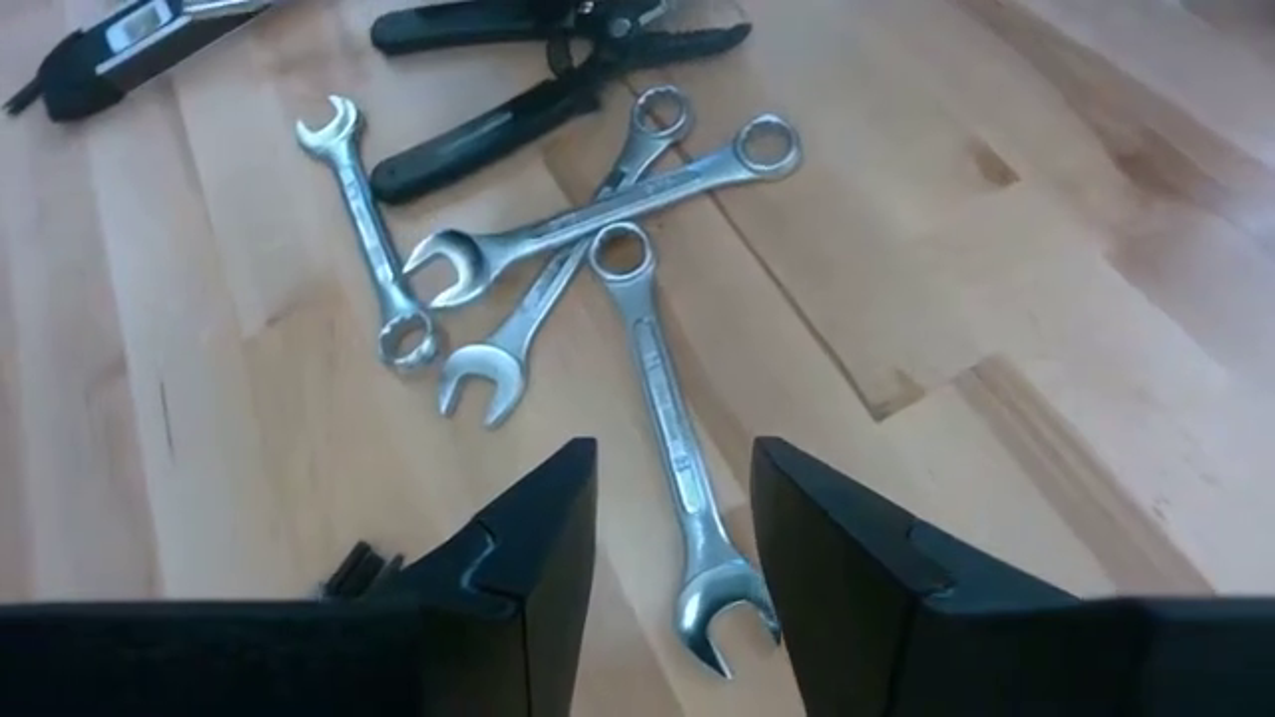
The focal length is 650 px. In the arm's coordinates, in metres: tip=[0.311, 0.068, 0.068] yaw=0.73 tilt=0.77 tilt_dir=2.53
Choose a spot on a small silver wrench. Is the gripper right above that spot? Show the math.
Small silver wrench: at (724, 584)
Going straight down, the gripper lands at: (733, 528)
Error right in the image ≈ -0.003 m
Error up in the image ≈ -0.015 m
Image right, in the arm's axes = (cos(yaw), sin(yaw)) = (cos(0.73), sin(0.73)) = (0.745, 0.667)
Image up, in the arm's axes = (-sin(yaw), cos(yaw)) = (-0.667, 0.745)
Move = error right × image right + error up × image up = -0.003 × (0.745, 0.667) + (-0.015) × (-0.667, 0.745) = (0.008, -0.013) m
Goal = tip + move = (0.311, 0.068) + (0.008, -0.013) = (0.319, 0.055) m
Length of the move = √(0.008² + (-0.013)²) = 0.015 m
Lined up (within 0.02 m)? 0.015 < 0.02, so yes
